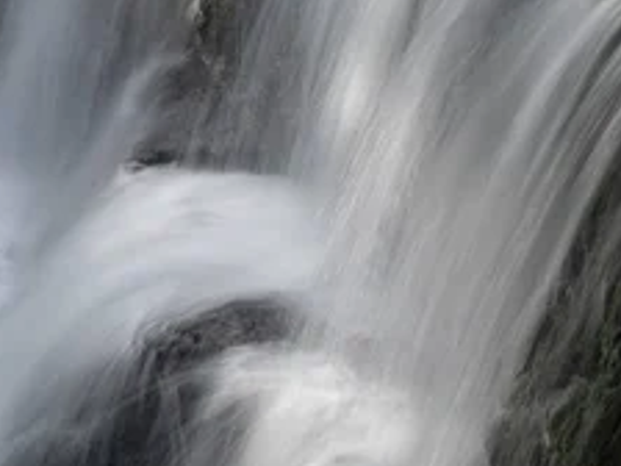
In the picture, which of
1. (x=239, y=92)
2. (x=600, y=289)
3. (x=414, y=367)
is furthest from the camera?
(x=239, y=92)

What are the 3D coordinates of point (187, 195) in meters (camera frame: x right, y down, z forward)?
(-0.59, -0.18, 8.38)

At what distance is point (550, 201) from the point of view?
570 cm

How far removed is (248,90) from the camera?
8615 mm

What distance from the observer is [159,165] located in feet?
29.1

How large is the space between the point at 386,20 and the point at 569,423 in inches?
102

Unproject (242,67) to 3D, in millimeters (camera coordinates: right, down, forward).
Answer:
(-340, -826, 8728)

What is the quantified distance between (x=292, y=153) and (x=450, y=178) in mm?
1835

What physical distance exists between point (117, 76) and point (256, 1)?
5.82 ft

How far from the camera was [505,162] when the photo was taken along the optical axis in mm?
6033

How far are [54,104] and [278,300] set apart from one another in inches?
157

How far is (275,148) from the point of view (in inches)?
328

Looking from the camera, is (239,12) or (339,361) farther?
(239,12)

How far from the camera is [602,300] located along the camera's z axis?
17.4ft

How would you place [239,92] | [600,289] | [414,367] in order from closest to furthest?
[600,289] < [414,367] < [239,92]

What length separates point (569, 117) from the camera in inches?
226

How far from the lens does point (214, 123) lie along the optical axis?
890 centimetres

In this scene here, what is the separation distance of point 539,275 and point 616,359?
550 mm

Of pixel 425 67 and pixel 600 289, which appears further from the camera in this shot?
pixel 425 67

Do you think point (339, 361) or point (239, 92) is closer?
point (339, 361)

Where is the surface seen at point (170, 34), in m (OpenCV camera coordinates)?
(-0.79, -1.13, 9.88)

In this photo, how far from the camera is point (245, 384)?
680 cm

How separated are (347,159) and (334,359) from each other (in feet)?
3.66
